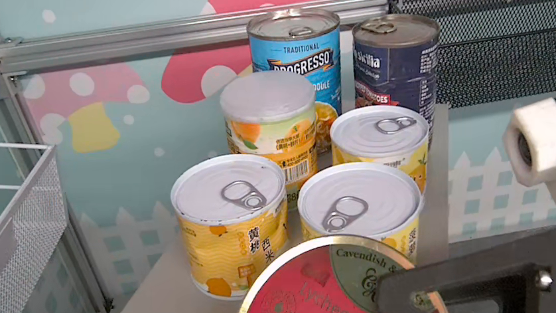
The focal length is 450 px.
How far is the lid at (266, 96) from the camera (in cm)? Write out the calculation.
Physical size ~ 7.4 cm
Opposite edges: (220, 96), (314, 96)
Size in the image = 314 - 220 = 94 px
Depth = focal length * physical size / size in the image = 450 * 7.4 / 94 = 35.4 cm
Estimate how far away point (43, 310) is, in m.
0.66
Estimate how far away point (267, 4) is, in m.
0.63
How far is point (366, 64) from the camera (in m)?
0.38
